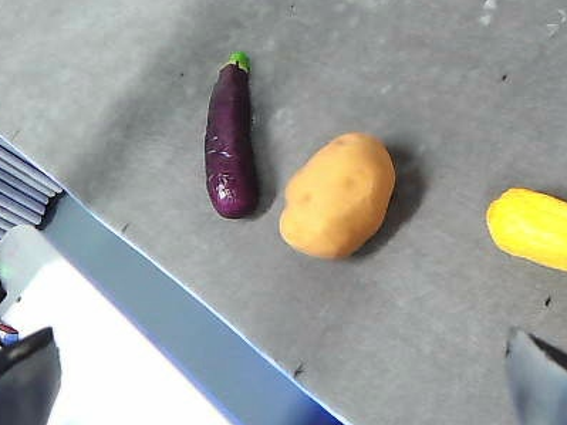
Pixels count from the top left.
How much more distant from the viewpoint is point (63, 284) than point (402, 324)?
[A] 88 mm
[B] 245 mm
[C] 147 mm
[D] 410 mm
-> C
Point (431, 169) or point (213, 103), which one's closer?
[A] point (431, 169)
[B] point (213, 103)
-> A
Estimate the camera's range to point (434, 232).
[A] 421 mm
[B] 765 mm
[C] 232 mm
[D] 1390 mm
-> A
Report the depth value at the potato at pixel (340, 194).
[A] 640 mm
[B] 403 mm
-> B
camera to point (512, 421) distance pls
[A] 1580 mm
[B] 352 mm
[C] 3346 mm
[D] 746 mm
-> B
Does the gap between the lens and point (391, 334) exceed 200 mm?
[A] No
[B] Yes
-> B
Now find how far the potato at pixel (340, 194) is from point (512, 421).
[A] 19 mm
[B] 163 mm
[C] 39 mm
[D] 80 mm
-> B
